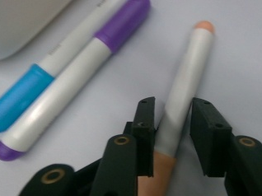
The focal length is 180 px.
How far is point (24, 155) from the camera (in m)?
0.11
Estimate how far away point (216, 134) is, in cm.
6.8
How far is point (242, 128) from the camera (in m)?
0.11
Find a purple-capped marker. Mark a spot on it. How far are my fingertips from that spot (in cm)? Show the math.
Where the fingertips would meet: at (169, 109), depth ≈ 11.2 cm
Purple-capped marker: at (75, 77), depth ≈ 10.9 cm
Ahead = object depth - fingertip depth = 10.9 - 11.2 = -0.3 cm
Right of the fingertips ≈ -5.8 cm
Down from the fingertips ≈ -1.9 cm
Distance = √(ahead² + right² + down²) = √((-0.3)² + (-5.8)² + (-1.9)²) = 6.1 cm
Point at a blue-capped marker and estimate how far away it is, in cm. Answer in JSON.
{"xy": [18, 99], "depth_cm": 10.6}
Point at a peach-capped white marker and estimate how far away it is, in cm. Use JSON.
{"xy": [187, 74], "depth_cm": 10.9}
